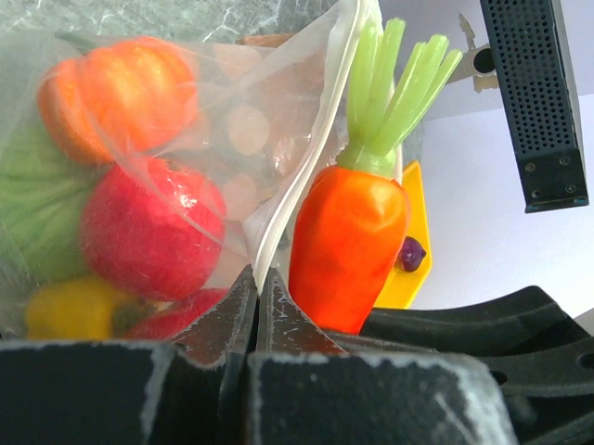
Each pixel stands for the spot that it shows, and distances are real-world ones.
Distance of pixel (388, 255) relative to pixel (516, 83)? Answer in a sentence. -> It's about 9.9 in.
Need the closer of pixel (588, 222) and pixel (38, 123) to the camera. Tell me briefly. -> Pixel (38, 123), it seems.
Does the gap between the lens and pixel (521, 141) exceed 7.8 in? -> yep
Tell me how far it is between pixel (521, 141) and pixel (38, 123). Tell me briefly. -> roughly 14.5 in
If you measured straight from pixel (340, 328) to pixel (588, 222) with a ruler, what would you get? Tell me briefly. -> About 34.8 in.
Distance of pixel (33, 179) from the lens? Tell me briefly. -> Depth: 10.1 in.
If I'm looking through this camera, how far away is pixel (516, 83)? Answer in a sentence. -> Pixel (516, 83) sits about 12.6 in away.
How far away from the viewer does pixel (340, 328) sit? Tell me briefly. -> Roughly 6.3 in from the viewpoint.
